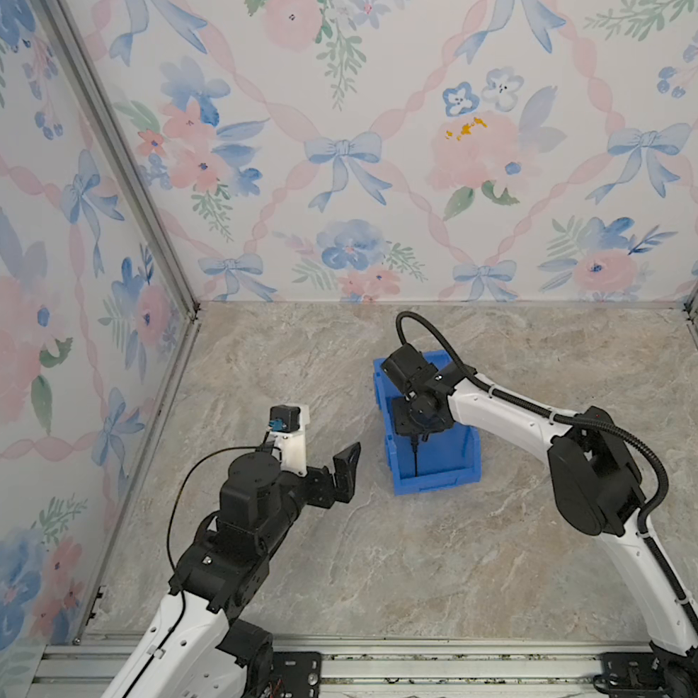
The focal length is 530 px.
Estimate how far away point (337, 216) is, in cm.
107.8
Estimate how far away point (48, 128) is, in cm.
79.2
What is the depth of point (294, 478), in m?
0.68
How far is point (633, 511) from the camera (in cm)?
62.6
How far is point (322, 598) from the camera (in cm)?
82.9
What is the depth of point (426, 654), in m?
0.79
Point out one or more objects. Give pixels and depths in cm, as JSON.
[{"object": "aluminium base rail", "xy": [361, 679], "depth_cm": 76.9}]
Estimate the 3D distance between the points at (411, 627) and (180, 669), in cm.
39.6
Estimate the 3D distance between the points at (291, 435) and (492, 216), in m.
0.66
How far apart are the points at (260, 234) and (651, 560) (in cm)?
92.1
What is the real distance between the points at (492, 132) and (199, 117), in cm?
51.4
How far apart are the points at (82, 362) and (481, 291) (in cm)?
81.3
